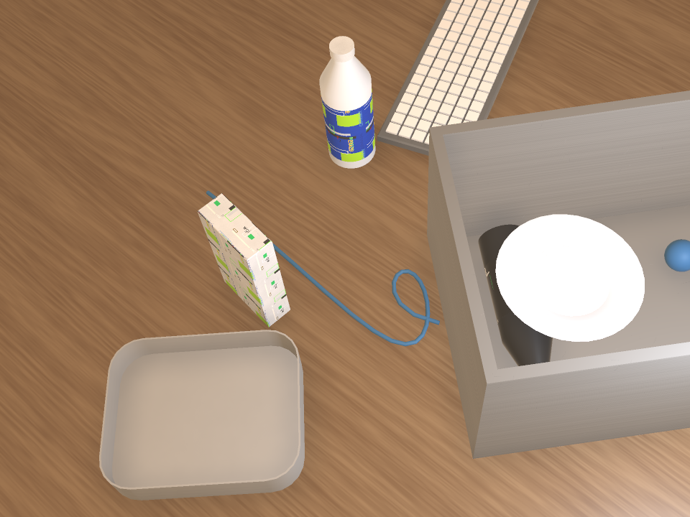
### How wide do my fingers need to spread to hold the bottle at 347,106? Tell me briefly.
Best guess: 6.2cm.

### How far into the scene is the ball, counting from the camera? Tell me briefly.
Approximately 104.3cm.

